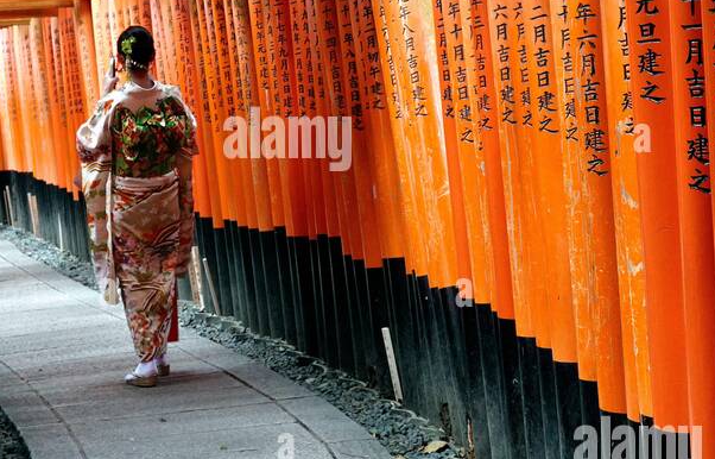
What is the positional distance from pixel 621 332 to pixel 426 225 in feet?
9.83

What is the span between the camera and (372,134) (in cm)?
866

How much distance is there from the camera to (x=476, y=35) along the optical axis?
6.25m

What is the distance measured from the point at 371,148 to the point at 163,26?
18.0ft

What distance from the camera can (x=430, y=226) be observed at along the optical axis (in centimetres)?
759

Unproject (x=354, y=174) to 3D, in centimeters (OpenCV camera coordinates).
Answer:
(-2, -37, 913)

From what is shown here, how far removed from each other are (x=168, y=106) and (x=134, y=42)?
48cm

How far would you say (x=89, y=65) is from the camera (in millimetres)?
15378

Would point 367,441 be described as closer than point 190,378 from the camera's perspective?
Yes

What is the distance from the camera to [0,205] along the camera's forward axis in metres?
24.7

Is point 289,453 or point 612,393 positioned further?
point 289,453

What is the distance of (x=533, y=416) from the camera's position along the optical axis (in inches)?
233

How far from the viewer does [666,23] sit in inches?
163

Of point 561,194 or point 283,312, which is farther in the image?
point 283,312

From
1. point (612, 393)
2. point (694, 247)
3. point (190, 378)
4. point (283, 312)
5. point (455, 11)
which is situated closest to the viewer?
point (694, 247)

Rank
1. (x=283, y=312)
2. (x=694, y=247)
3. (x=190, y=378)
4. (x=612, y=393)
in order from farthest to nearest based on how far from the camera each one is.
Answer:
(x=283, y=312), (x=190, y=378), (x=612, y=393), (x=694, y=247)

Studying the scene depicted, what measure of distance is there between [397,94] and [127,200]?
1898 millimetres

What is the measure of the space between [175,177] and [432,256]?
206cm

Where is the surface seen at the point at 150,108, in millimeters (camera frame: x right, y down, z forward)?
(-1290, -750, 8468)

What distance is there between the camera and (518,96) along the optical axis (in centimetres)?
556

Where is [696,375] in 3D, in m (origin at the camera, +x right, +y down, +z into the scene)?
(0.98, 0.42, 4.03)

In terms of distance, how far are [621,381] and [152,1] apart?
32.4ft

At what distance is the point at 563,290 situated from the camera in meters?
5.25
